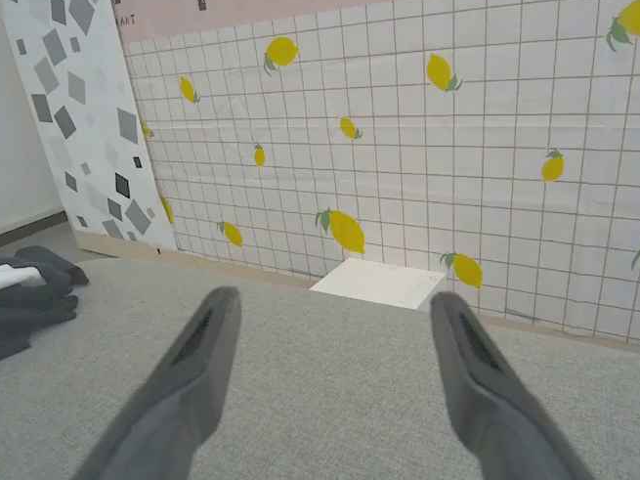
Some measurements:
<question>Find the depth of the lemon-patterned tiled wall seen at [494, 163].</question>
<answer>815 mm</answer>
<question>How far into the scene is point [99, 120], counting from the camera?</question>
<answer>1369 mm</answer>
<question>What's the distance to point [227, 196] from the camera position?</question>
<answer>1201 mm</answer>
<question>how far away is point [367, 450] from the camera in this shot</question>
<answer>262 mm</answer>
<question>What's the camera depth reading for point [452, 0]?</question>
<answer>757 mm</answer>
<question>Distance of point [422, 189] from the lens?</question>
<answer>905 mm</answer>
